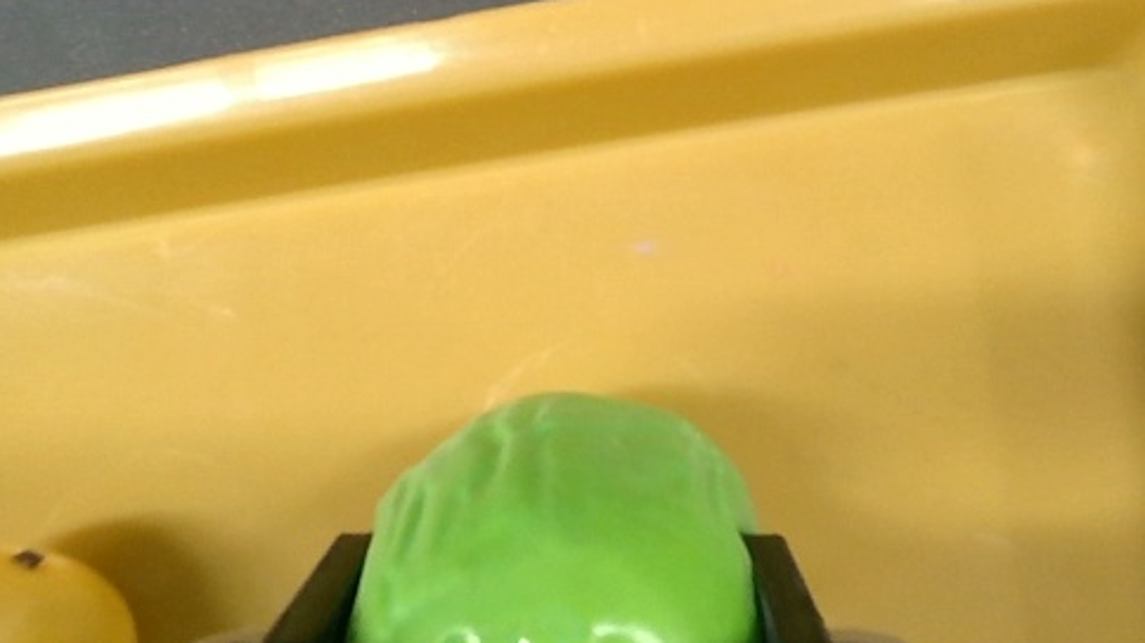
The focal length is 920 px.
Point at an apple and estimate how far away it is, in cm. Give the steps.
Location: (550, 606)
Edges: (353, 611), (758, 611)
Apparent size = 758 − 353 = 405 px
Physical size ≈ 5.9 cm
Depth = focal length × physical size / apparent size = 920 × 5.9 / 405 = 13.4 cm
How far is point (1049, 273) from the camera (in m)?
0.182
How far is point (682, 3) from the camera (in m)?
0.162
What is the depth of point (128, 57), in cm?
19.0
